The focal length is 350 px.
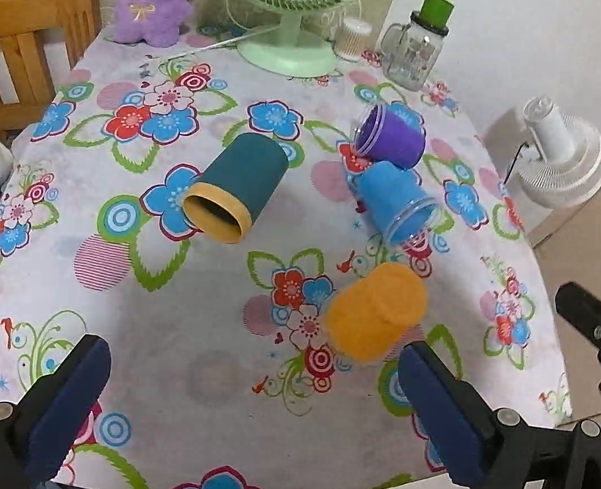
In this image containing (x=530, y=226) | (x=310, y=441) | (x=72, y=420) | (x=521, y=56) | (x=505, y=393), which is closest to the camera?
(x=72, y=420)

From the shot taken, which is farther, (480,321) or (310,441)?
(480,321)

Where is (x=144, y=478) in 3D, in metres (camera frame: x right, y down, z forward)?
(-0.111, 0.181, 0.201)

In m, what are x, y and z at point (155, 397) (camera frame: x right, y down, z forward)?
(-0.111, 0.123, 0.238)

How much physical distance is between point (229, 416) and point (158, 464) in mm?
70

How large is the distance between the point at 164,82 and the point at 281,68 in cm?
18.4

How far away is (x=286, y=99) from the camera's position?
18.47 inches

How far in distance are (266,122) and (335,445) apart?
37.8 cm

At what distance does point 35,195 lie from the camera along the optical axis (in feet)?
0.954

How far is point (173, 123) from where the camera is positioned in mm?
392

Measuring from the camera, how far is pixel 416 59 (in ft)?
1.716

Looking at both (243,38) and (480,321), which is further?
(243,38)

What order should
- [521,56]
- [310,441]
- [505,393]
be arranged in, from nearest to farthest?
[310,441]
[505,393]
[521,56]

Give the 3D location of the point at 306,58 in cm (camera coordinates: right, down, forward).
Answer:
(1.8, -30.4, 51.3)

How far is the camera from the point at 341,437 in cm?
25.9

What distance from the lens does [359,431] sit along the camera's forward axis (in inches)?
10.46

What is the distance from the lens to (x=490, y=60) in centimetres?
66.6

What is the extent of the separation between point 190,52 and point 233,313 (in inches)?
17.23

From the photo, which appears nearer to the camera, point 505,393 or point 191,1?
point 505,393

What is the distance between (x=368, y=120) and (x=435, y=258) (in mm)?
198

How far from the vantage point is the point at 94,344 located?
89mm

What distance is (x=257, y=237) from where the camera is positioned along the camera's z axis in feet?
1.110

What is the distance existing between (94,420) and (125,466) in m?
0.044
